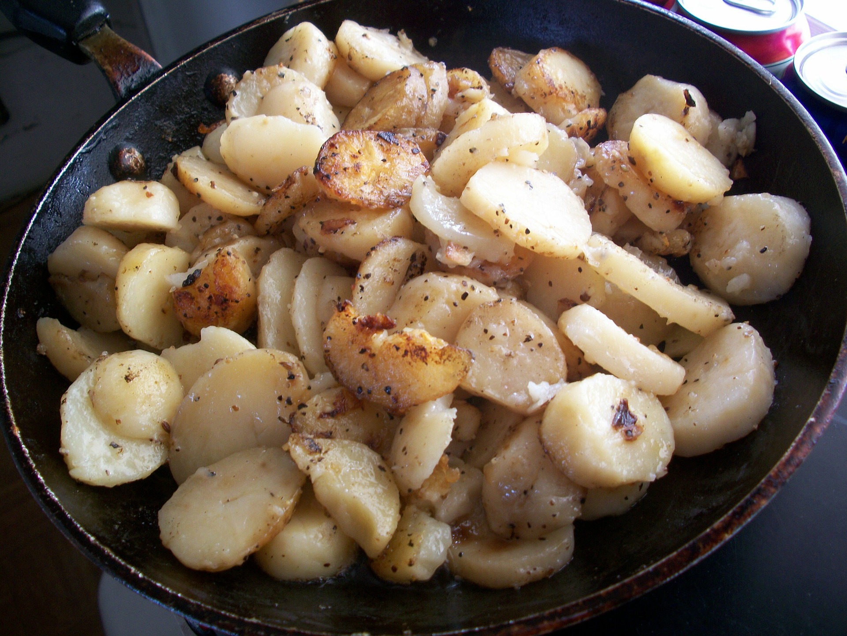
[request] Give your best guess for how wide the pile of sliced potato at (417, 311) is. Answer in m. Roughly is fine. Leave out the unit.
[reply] 0.25
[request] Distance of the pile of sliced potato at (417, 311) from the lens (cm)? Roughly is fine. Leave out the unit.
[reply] 27
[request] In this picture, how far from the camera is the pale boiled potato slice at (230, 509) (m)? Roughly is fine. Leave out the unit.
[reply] 0.25
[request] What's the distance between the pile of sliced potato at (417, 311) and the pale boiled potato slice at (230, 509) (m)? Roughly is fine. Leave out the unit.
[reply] 0.08
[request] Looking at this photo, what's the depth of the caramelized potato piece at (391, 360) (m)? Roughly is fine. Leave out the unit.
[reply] 0.25
